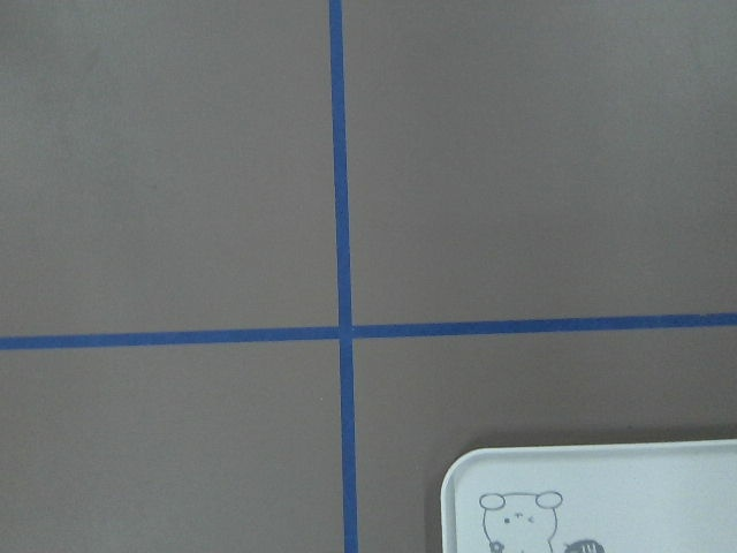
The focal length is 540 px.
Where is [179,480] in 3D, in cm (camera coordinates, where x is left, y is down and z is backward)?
(14.1, 15.0, -39.8)

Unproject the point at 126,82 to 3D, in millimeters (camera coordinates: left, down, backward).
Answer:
(192, -156, -422)

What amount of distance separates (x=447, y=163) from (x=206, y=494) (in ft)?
1.010

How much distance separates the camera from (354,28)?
42.1 cm

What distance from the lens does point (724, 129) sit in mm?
408

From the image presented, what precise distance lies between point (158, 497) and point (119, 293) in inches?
6.12

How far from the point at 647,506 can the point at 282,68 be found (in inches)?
16.85

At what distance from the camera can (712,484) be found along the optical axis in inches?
15.27

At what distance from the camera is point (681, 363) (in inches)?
15.60

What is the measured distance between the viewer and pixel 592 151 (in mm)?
409

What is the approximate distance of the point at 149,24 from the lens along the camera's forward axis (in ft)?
1.396

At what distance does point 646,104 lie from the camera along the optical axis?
1.349 feet

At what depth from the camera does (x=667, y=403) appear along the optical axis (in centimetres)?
39.4

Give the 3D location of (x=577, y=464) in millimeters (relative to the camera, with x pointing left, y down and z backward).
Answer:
(-152, 135, -391)

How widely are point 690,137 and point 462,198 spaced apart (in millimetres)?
181

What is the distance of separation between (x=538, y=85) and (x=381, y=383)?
0.258 meters

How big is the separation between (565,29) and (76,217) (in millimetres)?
408

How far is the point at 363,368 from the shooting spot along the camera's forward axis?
1.316 feet
